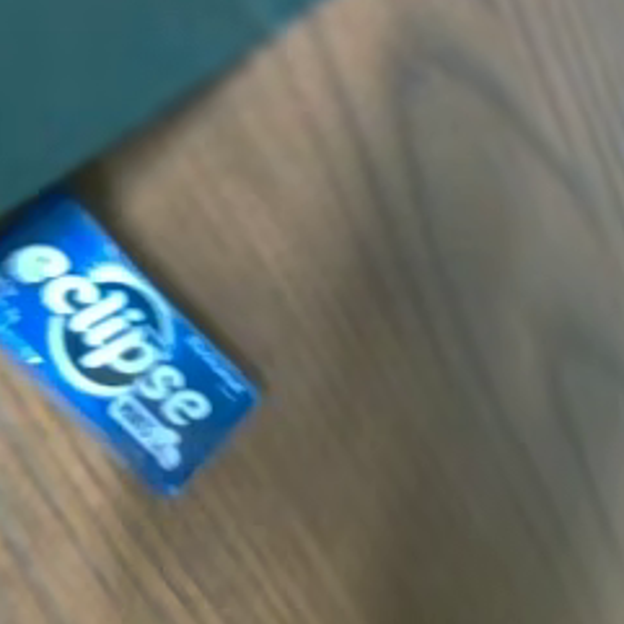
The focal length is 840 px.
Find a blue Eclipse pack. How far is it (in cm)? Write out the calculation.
Pixel: (55, 291)
Endpoints: (3, 239), (213, 450)
Span in pixels = sqrt((213 - 3)**2 + (450 - 239)**2) = 298 px
Actual span ~ 7.5 cm
Distance = focal length * actual span / span in pixels = 840 * 7.5 / 298 = 21.1 cm
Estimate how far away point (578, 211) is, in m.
0.314
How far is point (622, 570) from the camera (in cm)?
33.0
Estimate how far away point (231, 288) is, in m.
0.253
